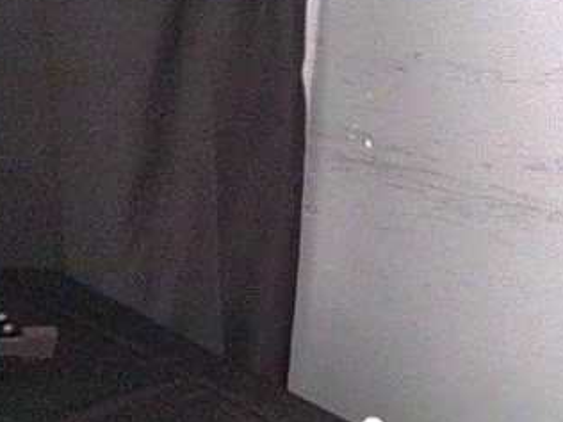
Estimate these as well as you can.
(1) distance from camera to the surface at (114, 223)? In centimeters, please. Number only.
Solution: 91
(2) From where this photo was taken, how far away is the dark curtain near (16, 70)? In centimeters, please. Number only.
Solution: 79
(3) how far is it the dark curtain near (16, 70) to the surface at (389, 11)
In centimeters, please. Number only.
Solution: 43
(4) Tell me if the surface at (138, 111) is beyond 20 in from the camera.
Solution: yes
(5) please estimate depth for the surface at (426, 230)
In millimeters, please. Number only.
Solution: 851
